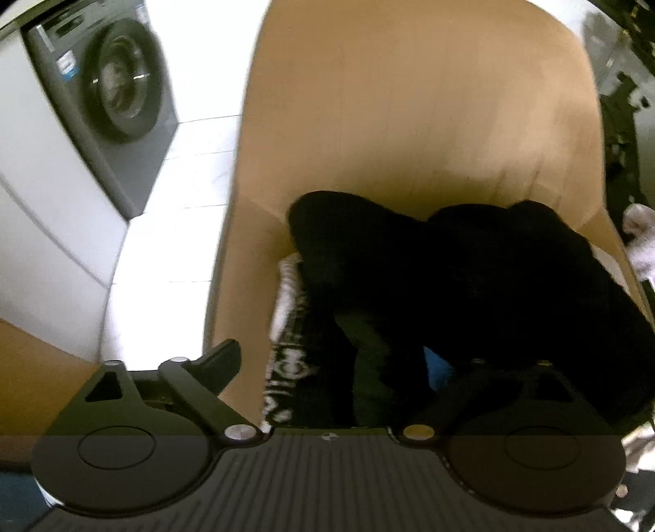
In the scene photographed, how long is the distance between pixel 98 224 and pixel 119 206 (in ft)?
0.389

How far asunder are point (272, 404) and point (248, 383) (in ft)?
0.136

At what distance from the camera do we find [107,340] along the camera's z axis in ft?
2.231

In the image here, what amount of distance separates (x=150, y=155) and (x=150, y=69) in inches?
12.14

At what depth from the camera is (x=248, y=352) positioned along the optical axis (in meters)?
0.217

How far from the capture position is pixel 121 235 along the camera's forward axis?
2.668ft

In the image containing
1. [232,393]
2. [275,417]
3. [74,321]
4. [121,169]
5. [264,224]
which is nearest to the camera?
[275,417]

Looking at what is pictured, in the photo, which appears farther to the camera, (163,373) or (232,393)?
(232,393)

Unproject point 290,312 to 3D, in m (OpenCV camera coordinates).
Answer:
(-0.027, 0.031, 0.213)

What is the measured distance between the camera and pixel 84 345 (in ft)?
2.000

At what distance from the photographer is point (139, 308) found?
73.3cm

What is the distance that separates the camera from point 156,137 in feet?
2.972

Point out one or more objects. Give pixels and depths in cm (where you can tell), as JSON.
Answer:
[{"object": "black garment", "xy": [471, 278]}, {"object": "tan chair", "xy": [409, 115]}, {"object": "washing machine", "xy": [118, 86], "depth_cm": 60.8}]

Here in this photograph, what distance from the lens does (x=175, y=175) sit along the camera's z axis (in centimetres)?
96.5

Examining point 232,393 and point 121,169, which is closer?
point 232,393

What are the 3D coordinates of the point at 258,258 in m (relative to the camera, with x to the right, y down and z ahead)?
(-0.059, -0.008, 0.253)

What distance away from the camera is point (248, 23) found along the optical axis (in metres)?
0.757

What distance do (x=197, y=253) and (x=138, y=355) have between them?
338mm
